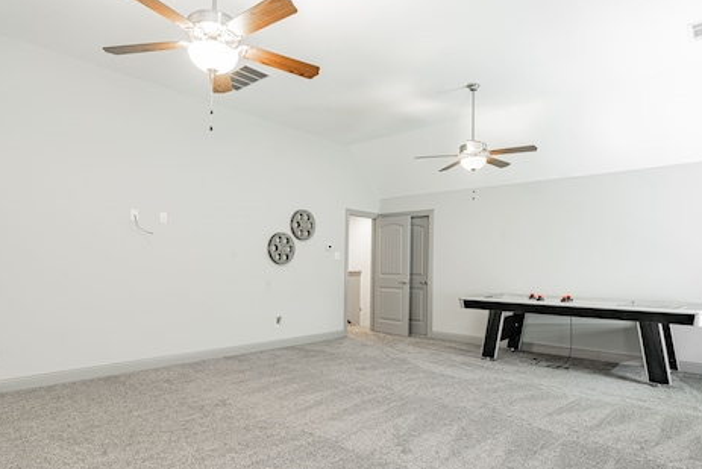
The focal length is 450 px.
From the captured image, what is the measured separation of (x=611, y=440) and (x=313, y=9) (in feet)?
12.2

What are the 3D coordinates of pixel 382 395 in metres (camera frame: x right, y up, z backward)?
(0.28, -1.45, -4.01)

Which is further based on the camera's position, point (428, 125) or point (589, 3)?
point (428, 125)

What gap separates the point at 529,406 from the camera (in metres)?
3.80

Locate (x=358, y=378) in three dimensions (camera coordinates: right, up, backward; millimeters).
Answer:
(73, -1486, -4591)

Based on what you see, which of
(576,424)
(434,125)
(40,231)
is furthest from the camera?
(434,125)

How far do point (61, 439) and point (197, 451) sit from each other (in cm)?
96

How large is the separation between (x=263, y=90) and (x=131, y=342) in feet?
10.2

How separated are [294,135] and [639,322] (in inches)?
188

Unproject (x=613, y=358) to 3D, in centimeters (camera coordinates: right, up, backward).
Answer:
(326, -156, -569)

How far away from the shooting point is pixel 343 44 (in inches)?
159

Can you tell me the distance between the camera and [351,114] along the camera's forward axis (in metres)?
5.88

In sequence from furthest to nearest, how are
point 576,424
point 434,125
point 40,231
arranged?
point 434,125 > point 40,231 > point 576,424

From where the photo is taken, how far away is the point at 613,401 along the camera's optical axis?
3.99 m

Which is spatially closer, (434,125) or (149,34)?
(149,34)

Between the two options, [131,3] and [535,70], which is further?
[535,70]

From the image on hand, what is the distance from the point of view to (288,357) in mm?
5552

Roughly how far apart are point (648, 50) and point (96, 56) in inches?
199

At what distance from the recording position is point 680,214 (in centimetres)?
537

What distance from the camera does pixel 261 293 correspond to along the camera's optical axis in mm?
5997

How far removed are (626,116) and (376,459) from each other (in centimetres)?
468

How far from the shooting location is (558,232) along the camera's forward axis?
6.28 metres

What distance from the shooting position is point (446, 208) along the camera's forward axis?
7388 millimetres
